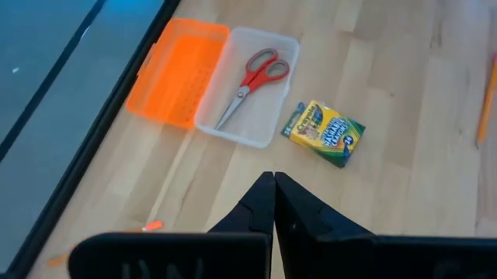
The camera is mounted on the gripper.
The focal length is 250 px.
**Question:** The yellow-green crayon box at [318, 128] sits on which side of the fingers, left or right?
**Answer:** right

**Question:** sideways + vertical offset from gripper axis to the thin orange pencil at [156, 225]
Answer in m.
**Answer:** left: 0.162 m and down: 0.207 m

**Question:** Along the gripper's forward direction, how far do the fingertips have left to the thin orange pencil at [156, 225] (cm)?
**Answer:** approximately 23.5 cm

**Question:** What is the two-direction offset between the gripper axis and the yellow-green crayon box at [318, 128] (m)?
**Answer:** right: 0.097 m and down: 0.061 m

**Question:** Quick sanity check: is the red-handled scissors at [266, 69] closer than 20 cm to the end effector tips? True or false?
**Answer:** false

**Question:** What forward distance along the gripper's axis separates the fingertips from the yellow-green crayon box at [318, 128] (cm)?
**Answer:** approximately 28.8 cm

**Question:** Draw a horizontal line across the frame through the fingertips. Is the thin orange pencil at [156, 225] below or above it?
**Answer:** below

